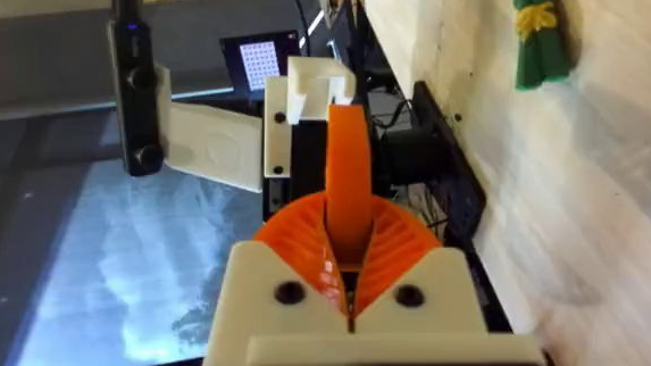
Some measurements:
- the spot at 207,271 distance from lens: 218.8 centimetres
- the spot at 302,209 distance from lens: 16.8 centimetres
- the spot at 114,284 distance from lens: 214.6 centimetres
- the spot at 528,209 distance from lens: 30.5 centimetres
